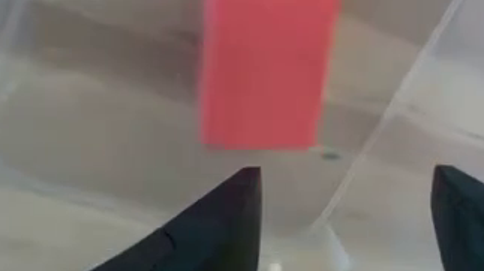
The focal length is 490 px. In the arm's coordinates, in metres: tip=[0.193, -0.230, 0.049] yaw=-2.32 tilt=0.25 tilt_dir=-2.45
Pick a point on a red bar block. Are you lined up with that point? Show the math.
Red bar block: pixel (270, 17)
Spot straight below the gripper: (293, 91)
Error right in the picture ≈ -0.014 m
Error up in the picture ≈ 0.034 m
Picture right, in the arm's axes = (cos(yaw), sin(yaw)) = (cos(-2.32), sin(-2.32)) = (-0.681, -0.732)
Picture up, in the arm's axes = (-sin(yaw), cos(yaw)) = (0.732, -0.681)
Move = error right · picture right + error up · picture up = -0.014 · (-0.681, -0.732) + 0.034 · (0.732, -0.681) = (0.034, -0.013) m
Target = tip + move = (0.193, -0.230) + (0.034, -0.013) = (0.227, -0.243) m
Distance to move = √(0.034² + (-0.013)²) = 0.036 m
Lined up (within 0.02 m)? 0.036 ≥ 0.02, so no
